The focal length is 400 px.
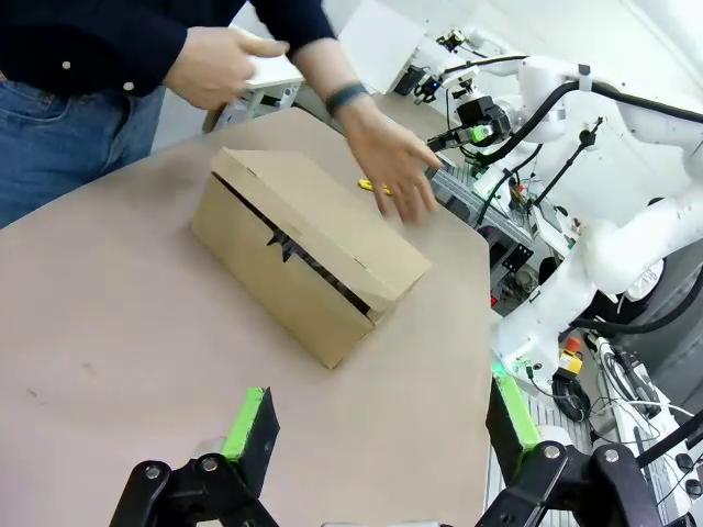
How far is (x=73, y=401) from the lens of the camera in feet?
0.809

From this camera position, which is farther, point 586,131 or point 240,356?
point 586,131

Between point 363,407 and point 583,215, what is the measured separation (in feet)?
11.069

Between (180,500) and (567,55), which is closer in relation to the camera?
(180,500)

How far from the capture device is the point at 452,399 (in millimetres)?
485

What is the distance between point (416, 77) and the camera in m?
2.155

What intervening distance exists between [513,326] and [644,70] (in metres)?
2.963

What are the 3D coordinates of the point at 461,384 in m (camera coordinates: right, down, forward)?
(0.150, 0.157, 0.515)

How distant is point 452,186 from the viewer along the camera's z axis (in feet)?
5.725

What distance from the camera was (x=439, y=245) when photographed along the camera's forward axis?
78.5 cm

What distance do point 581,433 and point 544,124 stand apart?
745mm

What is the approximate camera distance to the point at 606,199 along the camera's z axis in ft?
9.569

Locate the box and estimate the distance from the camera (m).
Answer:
(312, 248), 0.385 m

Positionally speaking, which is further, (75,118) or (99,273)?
(75,118)

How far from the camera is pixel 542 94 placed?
59.2 centimetres

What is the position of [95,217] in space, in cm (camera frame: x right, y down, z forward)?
(-28.7, -5.8, 38.0)

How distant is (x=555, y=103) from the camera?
59.7cm

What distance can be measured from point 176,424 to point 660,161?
3.787m
